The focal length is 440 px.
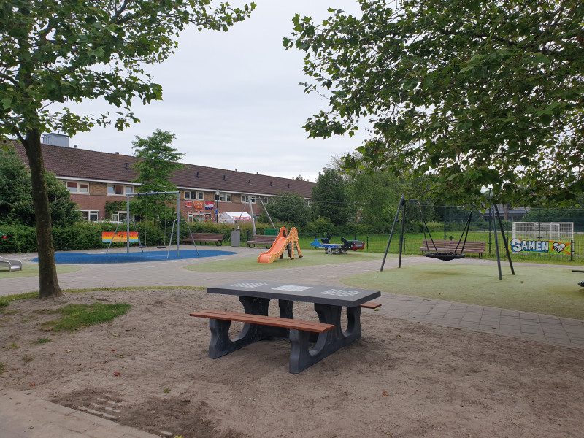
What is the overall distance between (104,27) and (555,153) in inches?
311

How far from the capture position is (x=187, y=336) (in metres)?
5.57

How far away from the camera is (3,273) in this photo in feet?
43.4

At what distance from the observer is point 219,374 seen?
13.8 ft

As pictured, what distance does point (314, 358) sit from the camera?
14.5 feet

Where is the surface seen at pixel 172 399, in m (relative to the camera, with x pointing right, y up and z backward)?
(-0.99, -1.49, -3.60)

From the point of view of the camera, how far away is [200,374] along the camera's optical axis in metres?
4.20

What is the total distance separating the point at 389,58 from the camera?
676 cm

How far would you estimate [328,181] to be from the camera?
123 feet

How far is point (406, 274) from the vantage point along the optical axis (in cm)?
1266

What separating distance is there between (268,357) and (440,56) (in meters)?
4.90

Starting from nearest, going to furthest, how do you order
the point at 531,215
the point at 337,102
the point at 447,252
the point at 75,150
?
the point at 337,102 < the point at 447,252 < the point at 531,215 < the point at 75,150

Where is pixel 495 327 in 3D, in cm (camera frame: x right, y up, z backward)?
(284, -151, -608)

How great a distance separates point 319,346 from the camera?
14.9 ft

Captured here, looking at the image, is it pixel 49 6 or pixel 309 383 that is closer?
pixel 309 383

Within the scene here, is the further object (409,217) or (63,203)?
(409,217)

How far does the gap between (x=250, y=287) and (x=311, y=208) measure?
3265cm

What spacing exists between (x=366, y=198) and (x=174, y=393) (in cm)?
3643

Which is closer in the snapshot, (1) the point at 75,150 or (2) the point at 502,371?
(2) the point at 502,371

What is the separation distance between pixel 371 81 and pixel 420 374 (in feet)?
14.6

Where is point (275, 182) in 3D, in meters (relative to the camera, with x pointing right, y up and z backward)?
(-2.31, 5.09, -61.28)

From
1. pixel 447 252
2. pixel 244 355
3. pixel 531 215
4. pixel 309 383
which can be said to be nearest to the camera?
pixel 309 383

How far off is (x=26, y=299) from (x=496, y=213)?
1125cm
